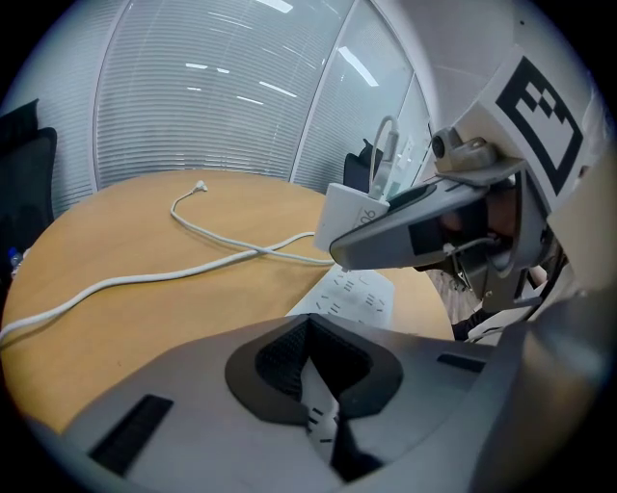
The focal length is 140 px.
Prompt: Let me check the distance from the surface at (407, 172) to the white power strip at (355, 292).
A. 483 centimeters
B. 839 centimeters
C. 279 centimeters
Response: C.

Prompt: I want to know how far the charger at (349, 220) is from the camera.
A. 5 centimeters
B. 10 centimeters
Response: B.

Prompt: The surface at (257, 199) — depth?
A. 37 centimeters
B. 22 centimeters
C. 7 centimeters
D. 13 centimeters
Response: A.

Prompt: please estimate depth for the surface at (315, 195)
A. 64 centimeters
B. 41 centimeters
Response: A.

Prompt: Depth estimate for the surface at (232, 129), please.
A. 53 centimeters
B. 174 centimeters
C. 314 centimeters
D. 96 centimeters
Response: A.

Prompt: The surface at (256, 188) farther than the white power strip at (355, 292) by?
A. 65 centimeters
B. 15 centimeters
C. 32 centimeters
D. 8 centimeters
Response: C.

